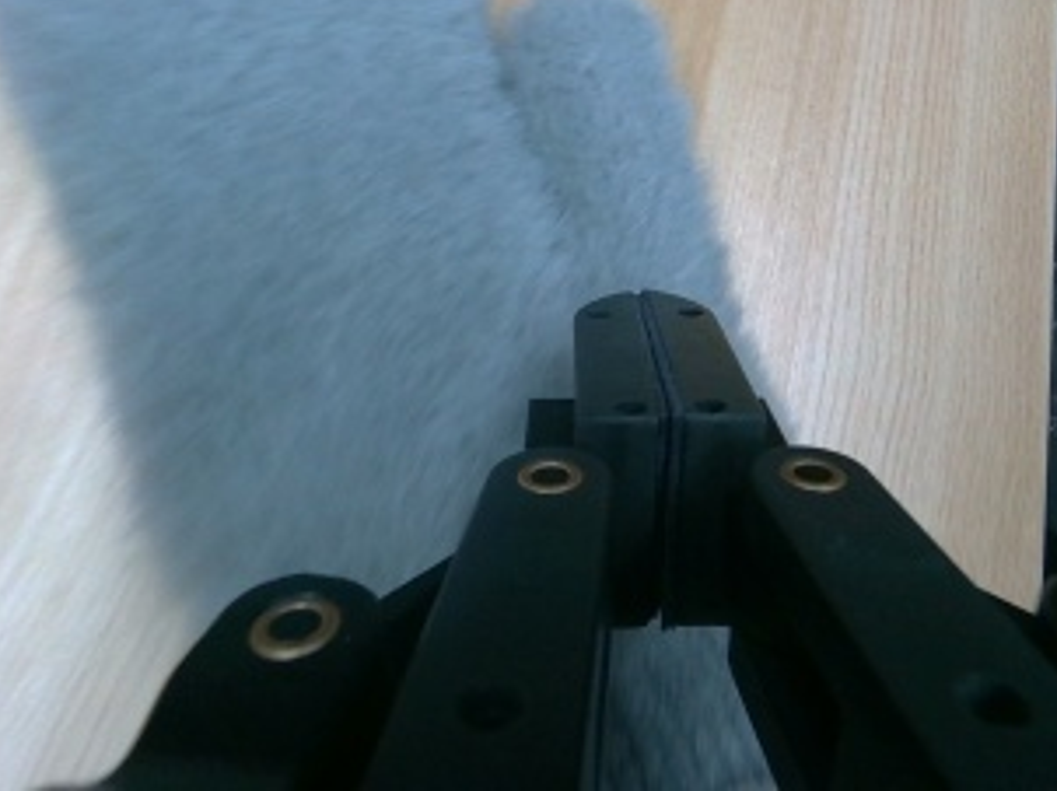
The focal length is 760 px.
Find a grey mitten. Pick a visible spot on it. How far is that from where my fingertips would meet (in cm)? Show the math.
Where the fingertips would meet: at (656, 384), depth ≈ 11.2 cm
Grey mitten: at (362, 187), depth ≈ 14.1 cm
Forward = object depth - fingertip depth = 14.1 - 11.2 = 2.9 cm
Right of the fingertips ≈ -5.2 cm
Down from the fingertips ≈ -3.6 cm
Straight-line distance = √(forward² + right² + down²) = √(2.9² + (-5.2)² + (-3.6)²) = 7.0 cm
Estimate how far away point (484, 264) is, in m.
0.141
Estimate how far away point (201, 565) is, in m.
0.119
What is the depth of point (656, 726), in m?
0.120
